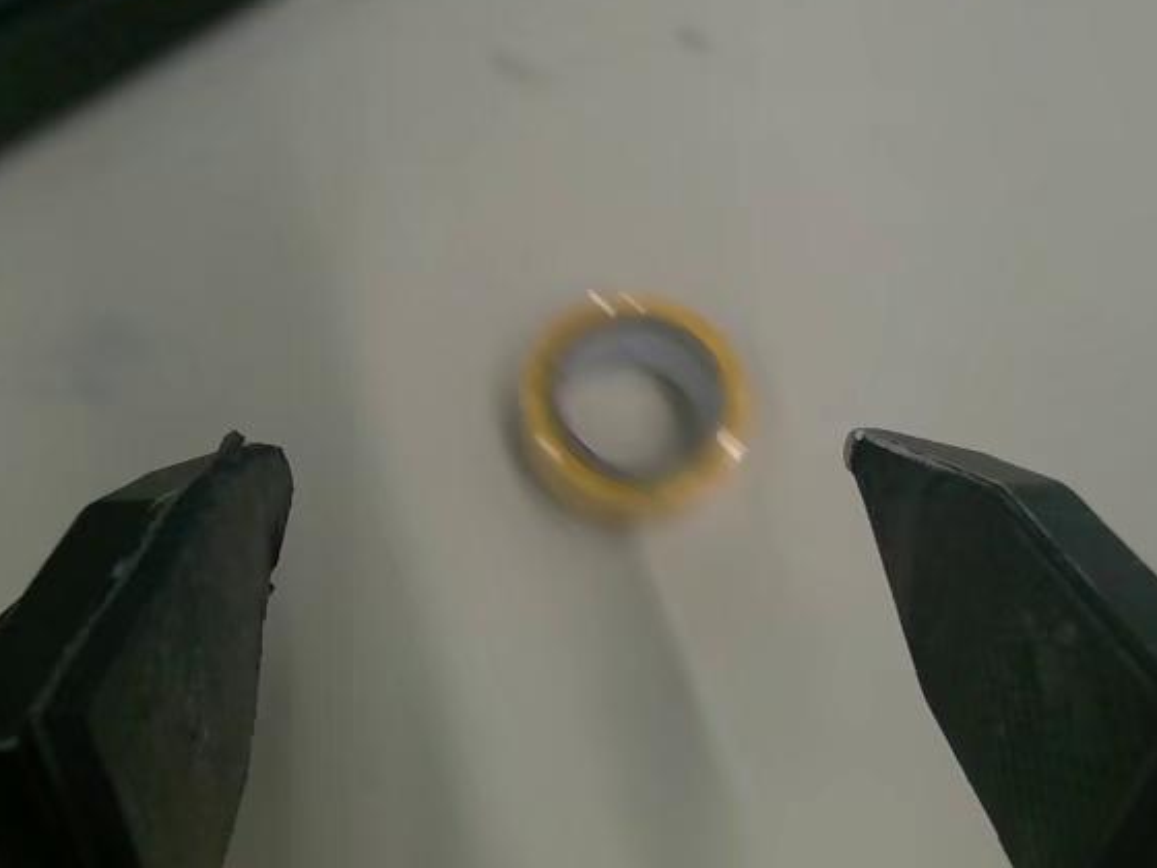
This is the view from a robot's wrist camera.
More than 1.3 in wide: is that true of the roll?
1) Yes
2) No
1

